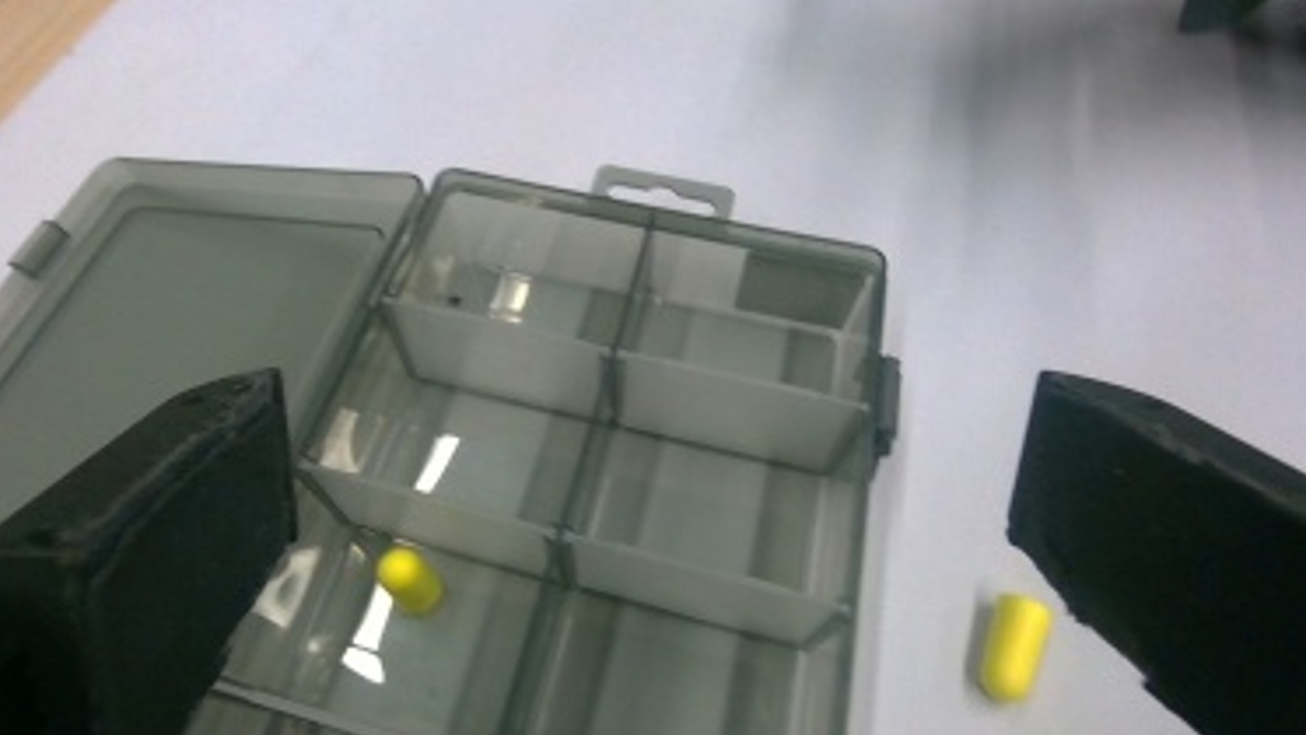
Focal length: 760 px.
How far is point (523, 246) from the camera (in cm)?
24.1
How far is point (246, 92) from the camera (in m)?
0.312
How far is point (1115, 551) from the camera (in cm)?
7.7
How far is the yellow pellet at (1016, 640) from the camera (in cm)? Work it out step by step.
Physical span ≈ 2.5 cm
Edges: (1001, 701), (1027, 599)
Apparent span = sqrt((1027 - 1001)^2 + (701 - 599)^2) = 105 px
Distance from the camera = focal length * physical span / apparent span = 760 * 2.5 / 105 = 18.1 cm
